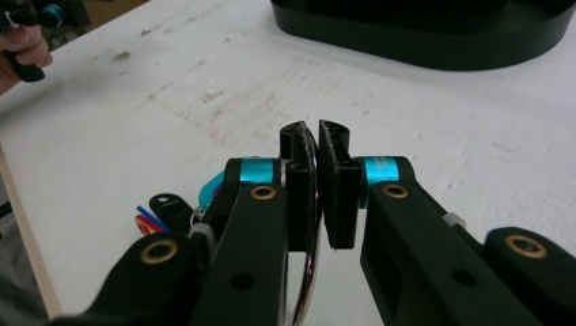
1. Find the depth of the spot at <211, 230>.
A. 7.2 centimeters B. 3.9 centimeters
A
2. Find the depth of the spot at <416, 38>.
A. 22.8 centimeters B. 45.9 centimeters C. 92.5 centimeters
A
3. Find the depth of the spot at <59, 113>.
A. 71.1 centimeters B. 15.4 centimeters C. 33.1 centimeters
C
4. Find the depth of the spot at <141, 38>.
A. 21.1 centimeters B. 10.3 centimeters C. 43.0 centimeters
C
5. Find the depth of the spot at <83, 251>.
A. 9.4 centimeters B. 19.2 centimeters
B
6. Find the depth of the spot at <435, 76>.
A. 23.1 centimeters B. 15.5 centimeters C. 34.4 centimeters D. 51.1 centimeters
A
